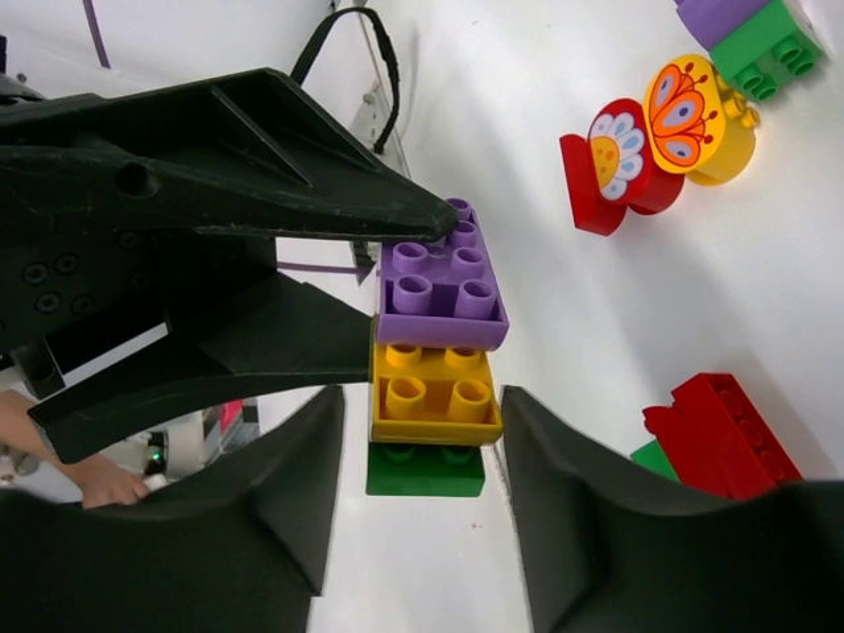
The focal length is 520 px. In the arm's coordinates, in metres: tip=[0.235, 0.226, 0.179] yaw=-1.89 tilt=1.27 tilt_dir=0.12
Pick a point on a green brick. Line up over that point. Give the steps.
Green brick: at (402, 468)
Where the gripper would land: (706, 404)
Offset right in the image: about 0.005 m (measured parallel to the ground, though from here the point appears left of the landing spot)
Offset up in the image: about -0.018 m
Image right, in the arm's axes = (cos(yaw), sin(yaw)) = (cos(-1.89), sin(-1.89)) = (-0.314, -0.949)
Image up, in the arm's axes = (-sin(yaw), cos(yaw)) = (0.949, -0.314)
Move = offset right * image right + offset up * image up = 0.005 * (-0.314, -0.949) + (-0.018) * (0.949, -0.314) = (-0.019, 0.001) m
Target = tip + move = (0.235, 0.226) + (-0.019, 0.001) = (0.216, 0.227) m
Length of the move = sqrt((-0.019)^2 + 0.001^2) = 0.019 m
Lined up already (within 0.02 m)? 0.019 < 0.02, so yes
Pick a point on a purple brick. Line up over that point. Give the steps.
Purple brick: at (441, 297)
Where the gripper would land: (706, 404)
Offset right in the image: about 0.019 m (measured parallel to the ground, though from here the point appears left of the landing spot)
Offset up in the image: about 0.024 m
Image right, in the arm's axes = (cos(yaw), sin(yaw)) = (cos(-1.89), sin(-1.89)) = (-0.314, -0.949)
Image up, in the arm's axes = (-sin(yaw), cos(yaw)) = (0.949, -0.314)
Move = offset right * image right + offset up * image up = 0.019 * (-0.314, -0.949) + 0.024 * (0.949, -0.314) = (0.017, -0.026) m
Target = tip + move = (0.235, 0.226) + (0.017, -0.026) = (0.252, 0.200) m
Length of the move = sqrt(0.017^2 + (-0.026)^2) = 0.031 m
Lined up already (within 0.02 m)? 0.031 >= 0.02, so no
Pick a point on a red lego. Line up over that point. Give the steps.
Red lego: at (719, 445)
Where the gripper would land: (706, 404)
Offset right in the image: about 0.003 m
Offset up in the image: about -0.019 m
Image right, in the arm's axes = (cos(yaw), sin(yaw)) = (cos(-1.89), sin(-1.89)) = (-0.314, -0.949)
Image up, in the arm's axes = (-sin(yaw), cos(yaw)) = (0.949, -0.314)
Move = offset right * image right + offset up * image up = 0.003 * (-0.314, -0.949) + (-0.019) * (0.949, -0.314) = (-0.019, 0.003) m
Target = tip + move = (0.235, 0.226) + (-0.019, 0.003) = (0.216, 0.229) m
Length of the move = sqrt((-0.019)^2 + 0.003^2) = 0.019 m
Lined up already (within 0.02 m)? 0.019 < 0.02, so yes
